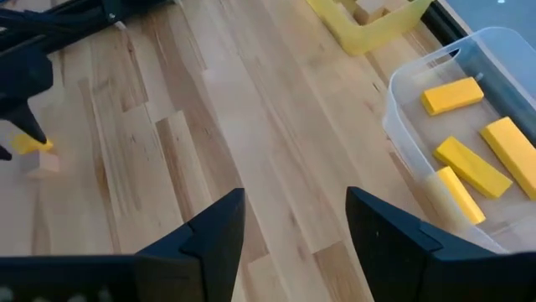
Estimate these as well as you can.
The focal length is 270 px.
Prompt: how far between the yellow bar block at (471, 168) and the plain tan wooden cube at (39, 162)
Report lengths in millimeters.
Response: 545 millimetres

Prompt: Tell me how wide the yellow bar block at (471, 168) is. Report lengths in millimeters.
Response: 29 millimetres

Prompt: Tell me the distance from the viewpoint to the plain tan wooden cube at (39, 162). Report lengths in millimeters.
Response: 371 millimetres

